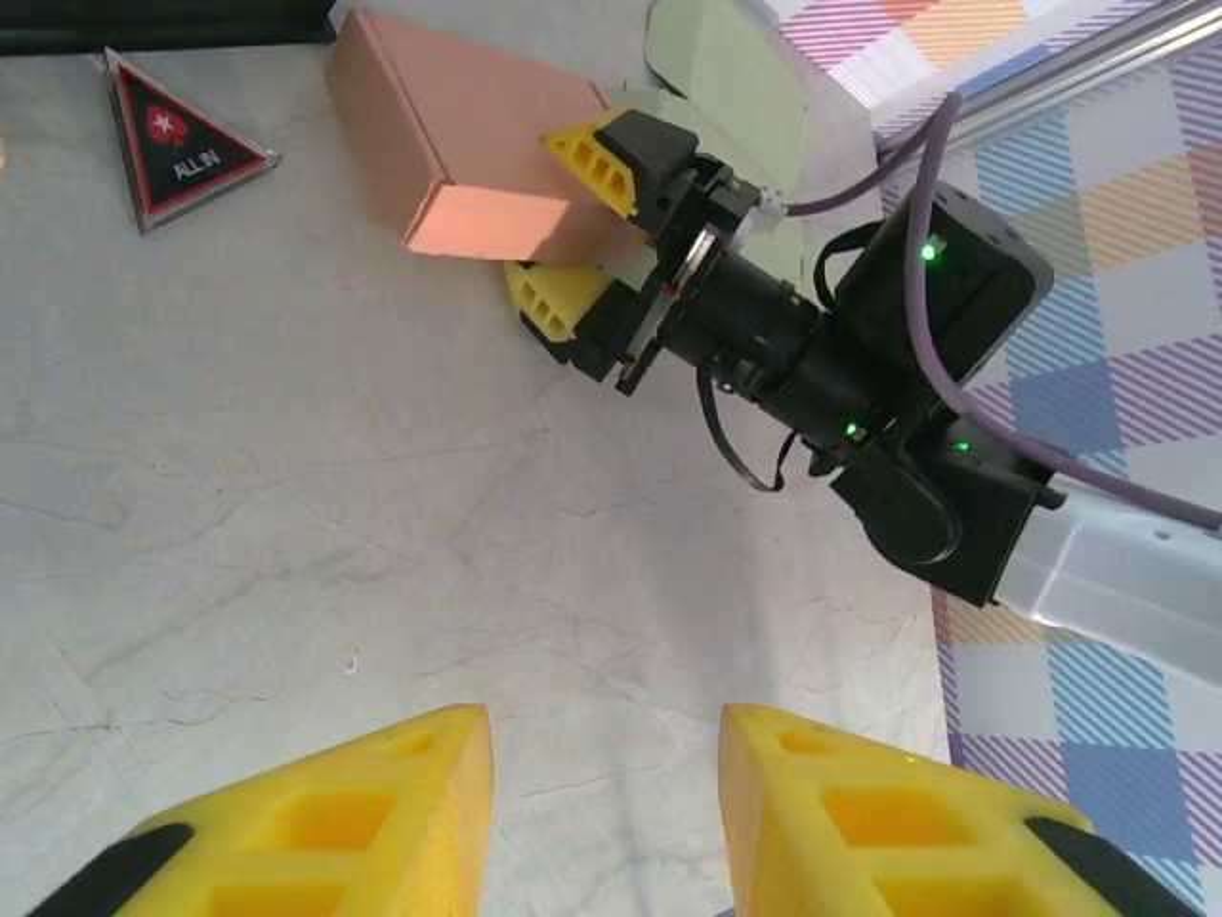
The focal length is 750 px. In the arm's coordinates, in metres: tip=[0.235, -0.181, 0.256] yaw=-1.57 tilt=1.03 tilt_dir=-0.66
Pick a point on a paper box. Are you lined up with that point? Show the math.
Paper box: at (468, 125)
Going straight down, the gripper lands at: (104, 709)
Error right in the picture: about 0.083 m
Error up in the picture: about 0.245 m
Picture right, in the arm's axes = (cos(yaw), sin(yaw)) = (cos(-1.57), sin(-1.57)) = (0.001, -1.000)
Picture up, in the arm's axes = (-sin(yaw), cos(yaw)) = (1.000, 0.001)
Move = error right * picture right + error up * picture up = 0.083 * (0.001, -1.000) + 0.245 * (1.000, 0.001) = (0.245, -0.083) m
Target = tip + move = (0.235, -0.181) + (0.245, -0.083) = (0.480, -0.264) m
Distance to move = sqrt(0.245^2 + (-0.083)^2) = 0.259 m
Lined up (within 0.02 m)? 0.259 >= 0.02, so no
